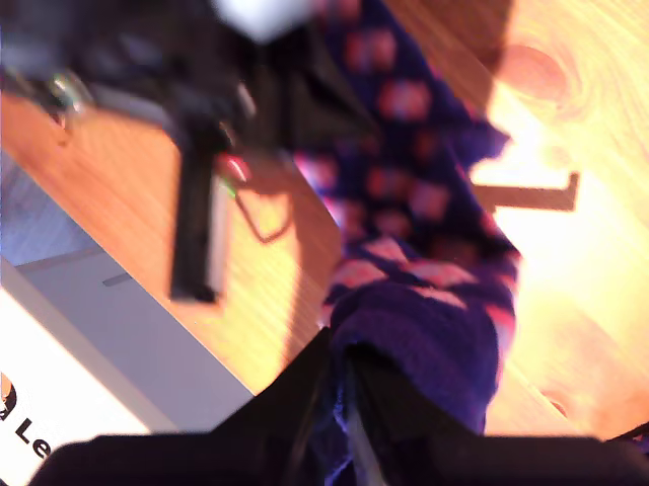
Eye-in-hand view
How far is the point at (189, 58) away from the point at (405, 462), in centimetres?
11.6 cm.
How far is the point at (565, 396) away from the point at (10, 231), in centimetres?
139.9 cm.
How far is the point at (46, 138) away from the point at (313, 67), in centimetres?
20.2 cm.
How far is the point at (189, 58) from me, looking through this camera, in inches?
5.1 in.
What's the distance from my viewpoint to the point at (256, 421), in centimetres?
8.2 cm.
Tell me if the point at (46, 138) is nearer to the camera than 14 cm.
No.
